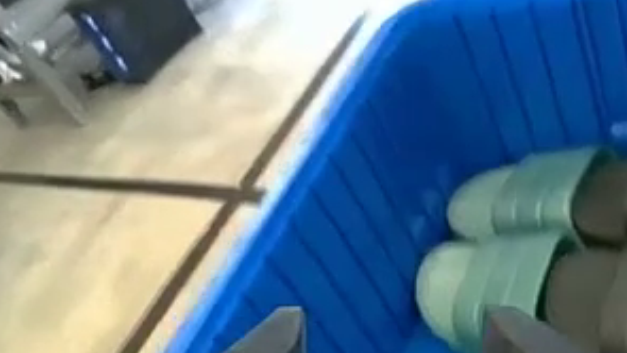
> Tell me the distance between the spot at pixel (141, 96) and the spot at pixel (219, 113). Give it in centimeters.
69.5cm.
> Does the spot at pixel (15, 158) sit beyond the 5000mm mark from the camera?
No.
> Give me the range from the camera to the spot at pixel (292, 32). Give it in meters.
3.297m.
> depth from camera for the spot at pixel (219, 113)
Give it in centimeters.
302.4cm.
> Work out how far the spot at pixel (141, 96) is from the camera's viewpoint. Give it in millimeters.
3527mm.
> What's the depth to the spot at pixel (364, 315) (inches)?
21.1in.
